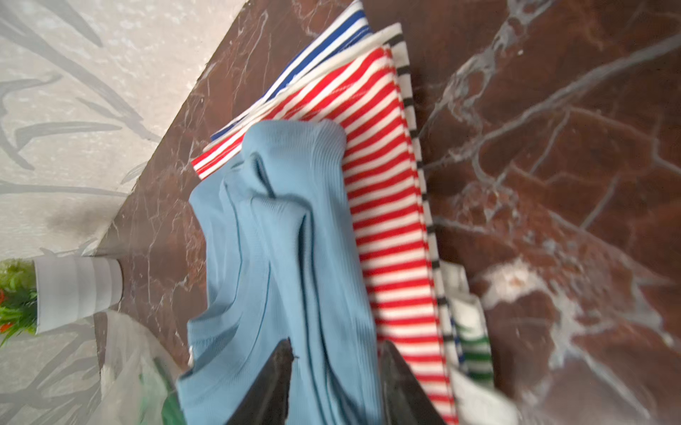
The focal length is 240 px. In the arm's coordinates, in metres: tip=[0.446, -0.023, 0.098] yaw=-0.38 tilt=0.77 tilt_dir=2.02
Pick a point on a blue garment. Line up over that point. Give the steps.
Blue garment: at (270, 207)
Spot straight below the gripper: (386, 310)
Error right in the image ≈ -0.064 m
Error up in the image ≈ 0.056 m
Image right, in the arm's axes = (cos(yaw), sin(yaw)) = (cos(-0.38), sin(-0.38)) = (0.929, -0.371)
Image up, in the arm's axes = (-sin(yaw), cos(yaw)) = (0.371, 0.929)
Move = error right × image right + error up × image up = -0.064 × (0.929, -0.371) + 0.056 × (0.371, 0.929) = (-0.039, 0.076) m
Target = tip + move = (0.446, -0.023) + (-0.039, 0.076) = (0.407, 0.053) m
Distance to move = √((-0.039)² + 0.076²) = 0.085 m
Lined up before moving (within 0.02 m)? 0.085 ≥ 0.02, so no
